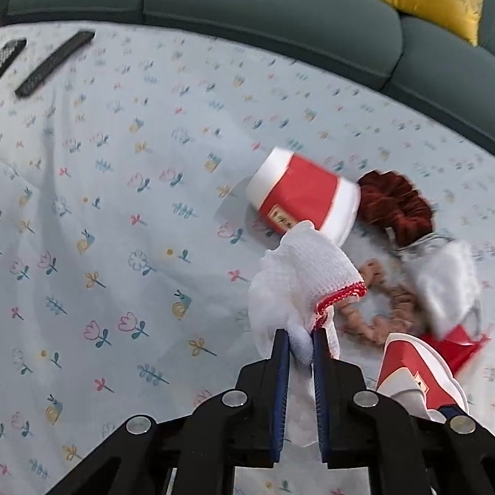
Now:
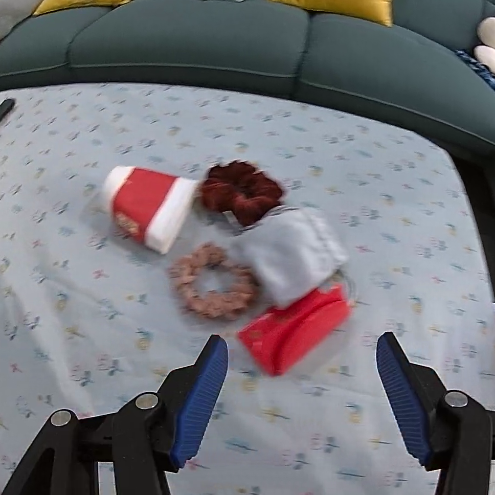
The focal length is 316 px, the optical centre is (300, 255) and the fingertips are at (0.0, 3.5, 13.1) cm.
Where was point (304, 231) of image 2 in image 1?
[461, 265]
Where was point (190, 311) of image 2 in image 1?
[349, 334]
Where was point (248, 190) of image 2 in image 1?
[403, 207]
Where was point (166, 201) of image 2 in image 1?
[334, 205]
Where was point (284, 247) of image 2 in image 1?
[447, 280]
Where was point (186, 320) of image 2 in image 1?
[343, 344]
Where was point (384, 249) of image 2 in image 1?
out of view
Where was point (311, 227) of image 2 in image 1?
[464, 261]
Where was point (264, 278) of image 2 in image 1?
[430, 309]
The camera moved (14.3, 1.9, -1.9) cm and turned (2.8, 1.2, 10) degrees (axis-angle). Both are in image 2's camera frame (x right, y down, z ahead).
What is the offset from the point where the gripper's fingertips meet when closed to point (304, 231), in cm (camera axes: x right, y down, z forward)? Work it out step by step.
In image 1: (461, 265)
Lens distortion: too large to triangulate
Depth ~ 29.3 cm
Right of the camera = (x - centre x) * depth / focal length = (304 - 300) * 29.3 / 316 = 0.4 cm
Down from the camera = (y - centre y) * depth / focal length = (231 - 255) * 29.3 / 316 = -2.2 cm
Offset = (right, down, depth) - fingertips = (0.4, -2.2, 29.3) - (0.0, 3.5, 13.1) = (0.4, -5.7, 16.2) cm
Between the fingers? no
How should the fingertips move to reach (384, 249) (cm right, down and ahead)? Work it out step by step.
In image 1: out of view, so can't triangulate
Depth ~ 34.5 cm
Right of the camera ~ 9.4 cm
Down from the camera ~ -0.7 cm
Offset = (right, down, depth) - fingertips = (9.4, -0.7, 34.5) - (0.0, 3.5, 13.1) = (9.4, -4.2, 21.4) cm
Between the fingers? no
